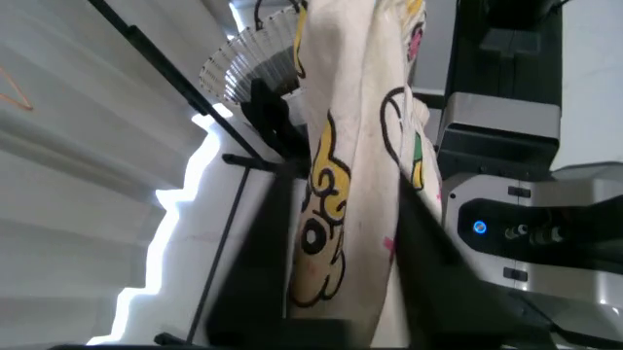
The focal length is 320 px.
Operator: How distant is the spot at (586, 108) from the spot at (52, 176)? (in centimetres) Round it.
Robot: 167 cm
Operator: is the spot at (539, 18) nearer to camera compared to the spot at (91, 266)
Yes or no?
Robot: yes
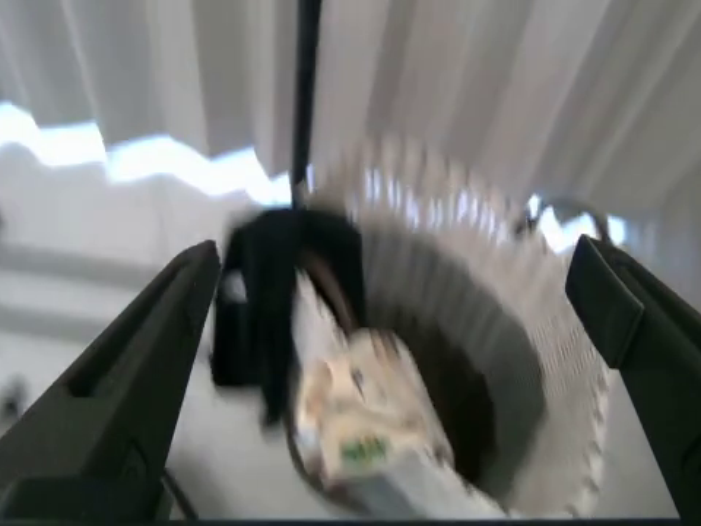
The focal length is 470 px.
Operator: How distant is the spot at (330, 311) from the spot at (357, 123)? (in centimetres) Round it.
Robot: 65 cm
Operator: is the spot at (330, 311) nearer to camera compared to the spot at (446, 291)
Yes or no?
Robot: yes
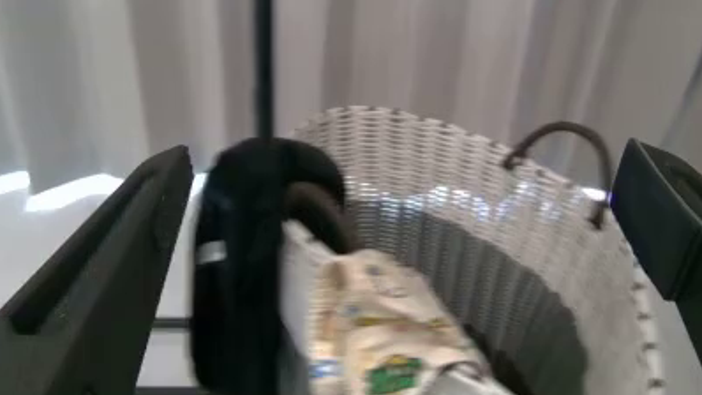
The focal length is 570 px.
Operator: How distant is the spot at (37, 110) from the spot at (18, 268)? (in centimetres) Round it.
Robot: 30 cm
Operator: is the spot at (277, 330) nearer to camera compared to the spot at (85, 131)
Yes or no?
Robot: yes
